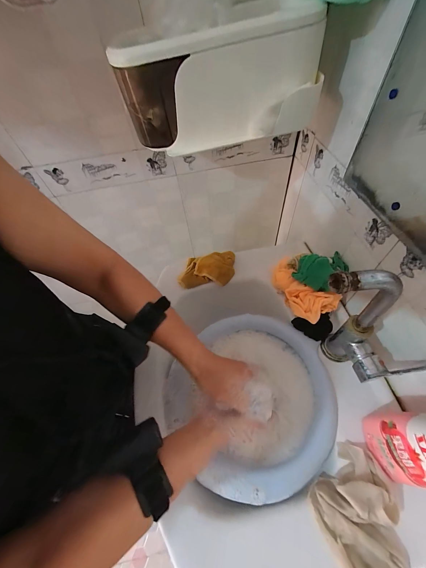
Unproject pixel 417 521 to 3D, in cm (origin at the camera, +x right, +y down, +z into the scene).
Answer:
(29.1, 33.7, 32.5)

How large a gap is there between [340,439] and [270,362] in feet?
0.540

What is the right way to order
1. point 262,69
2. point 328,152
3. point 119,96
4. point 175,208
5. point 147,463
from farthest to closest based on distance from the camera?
1. point 175,208
2. point 328,152
3. point 119,96
4. point 262,69
5. point 147,463

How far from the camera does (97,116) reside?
0.436 meters

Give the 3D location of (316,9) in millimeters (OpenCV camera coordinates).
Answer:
(128, -341, 284)

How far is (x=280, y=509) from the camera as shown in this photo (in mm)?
338

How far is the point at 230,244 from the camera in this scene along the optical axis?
0.778 metres

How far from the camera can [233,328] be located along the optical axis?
519mm

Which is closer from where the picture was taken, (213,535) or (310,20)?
(310,20)

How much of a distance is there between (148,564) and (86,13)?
1.486 metres

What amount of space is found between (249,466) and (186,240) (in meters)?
0.582

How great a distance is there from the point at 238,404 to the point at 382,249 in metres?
0.335

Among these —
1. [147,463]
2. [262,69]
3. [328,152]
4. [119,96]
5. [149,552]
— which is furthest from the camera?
[149,552]

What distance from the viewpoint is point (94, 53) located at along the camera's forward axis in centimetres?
36.2

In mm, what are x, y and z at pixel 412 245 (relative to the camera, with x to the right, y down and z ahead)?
(272, -53, 311)

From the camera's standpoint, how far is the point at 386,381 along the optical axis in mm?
408

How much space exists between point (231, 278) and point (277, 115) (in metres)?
0.324

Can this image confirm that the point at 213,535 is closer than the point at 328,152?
Yes

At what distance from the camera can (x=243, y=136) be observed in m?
0.367

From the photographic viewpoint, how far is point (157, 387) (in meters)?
0.462

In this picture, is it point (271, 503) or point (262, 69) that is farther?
point (271, 503)

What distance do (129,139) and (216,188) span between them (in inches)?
9.59

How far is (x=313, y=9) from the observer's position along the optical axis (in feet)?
0.930
